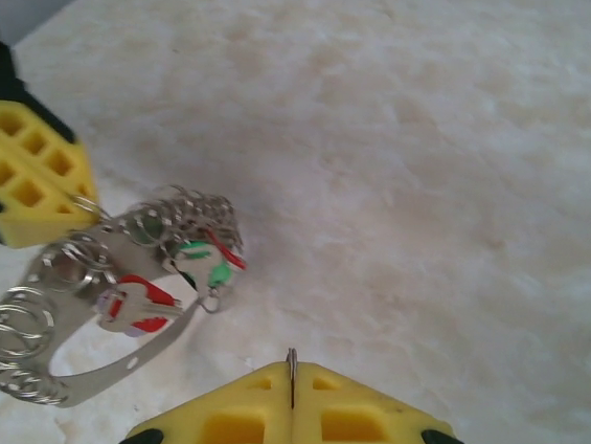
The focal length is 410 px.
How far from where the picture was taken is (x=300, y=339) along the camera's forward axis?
0.286m

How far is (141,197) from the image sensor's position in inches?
15.44

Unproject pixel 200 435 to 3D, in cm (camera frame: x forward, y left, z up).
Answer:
(6.6, 1.6, -3.5)

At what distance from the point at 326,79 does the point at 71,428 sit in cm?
38.0

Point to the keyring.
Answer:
[89,288]

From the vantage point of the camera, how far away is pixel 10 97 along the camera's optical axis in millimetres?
175

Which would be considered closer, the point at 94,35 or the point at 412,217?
the point at 412,217

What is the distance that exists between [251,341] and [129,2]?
22.72 inches

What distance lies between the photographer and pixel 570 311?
0.260 m

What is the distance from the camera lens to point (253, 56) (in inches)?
18.90

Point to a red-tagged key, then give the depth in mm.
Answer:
(136,307), 204 mm

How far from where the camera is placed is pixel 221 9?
552mm

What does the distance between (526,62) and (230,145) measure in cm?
29.0

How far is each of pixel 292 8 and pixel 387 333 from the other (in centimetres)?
42.3

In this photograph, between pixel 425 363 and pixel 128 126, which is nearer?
pixel 425 363

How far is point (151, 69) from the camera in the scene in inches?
20.09

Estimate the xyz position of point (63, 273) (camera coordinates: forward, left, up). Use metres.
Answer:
(0.170, 0.097, -0.022)

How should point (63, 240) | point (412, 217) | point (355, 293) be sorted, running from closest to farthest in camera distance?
1. point (63, 240)
2. point (355, 293)
3. point (412, 217)

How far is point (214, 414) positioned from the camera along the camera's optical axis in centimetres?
7.0

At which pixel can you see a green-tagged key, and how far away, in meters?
[203, 263], 0.238 meters
